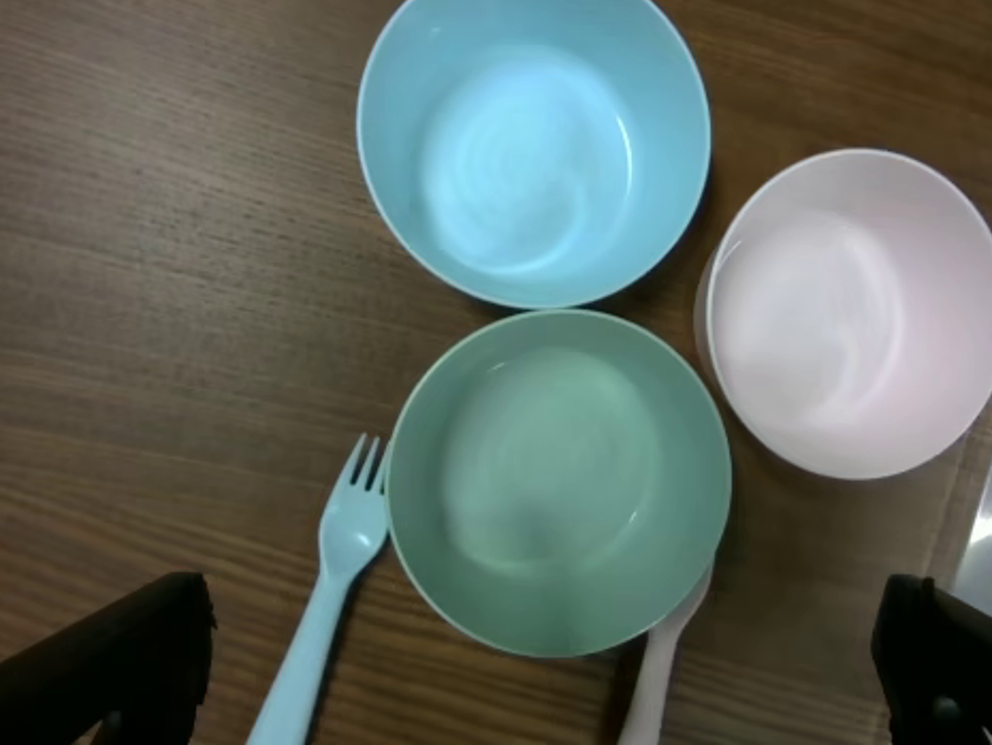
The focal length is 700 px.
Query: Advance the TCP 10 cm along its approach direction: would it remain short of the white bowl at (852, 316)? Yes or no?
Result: Yes
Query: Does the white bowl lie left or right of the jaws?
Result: Right
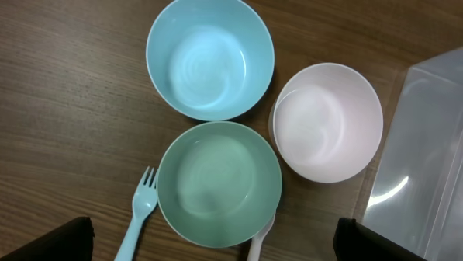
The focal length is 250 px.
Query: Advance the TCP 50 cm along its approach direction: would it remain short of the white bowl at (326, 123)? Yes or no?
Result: No
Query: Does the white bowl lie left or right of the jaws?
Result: Right
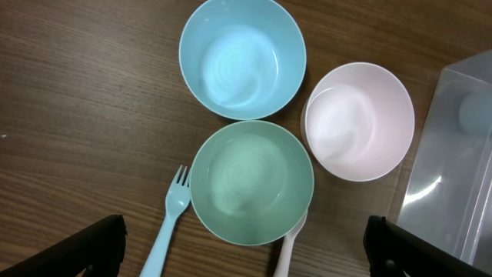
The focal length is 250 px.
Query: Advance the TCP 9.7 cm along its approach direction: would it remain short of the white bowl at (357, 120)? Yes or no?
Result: Yes
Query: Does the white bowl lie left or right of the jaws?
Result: Right
